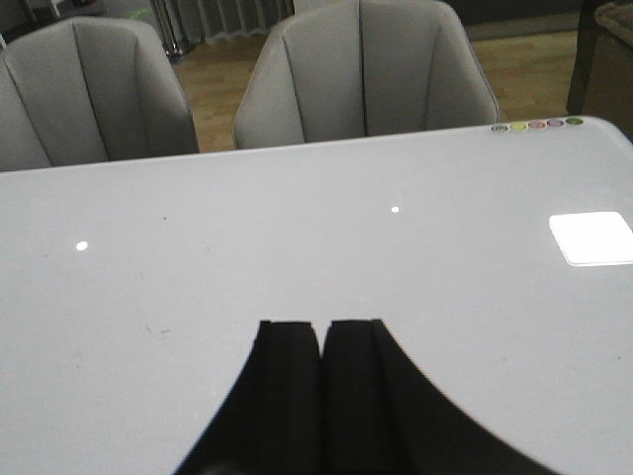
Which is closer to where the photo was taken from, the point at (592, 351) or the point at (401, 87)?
It's the point at (592, 351).
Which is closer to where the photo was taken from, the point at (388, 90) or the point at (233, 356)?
It's the point at (233, 356).
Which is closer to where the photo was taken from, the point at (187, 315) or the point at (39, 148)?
It's the point at (187, 315).
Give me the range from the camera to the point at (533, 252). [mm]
563 mm from the camera.
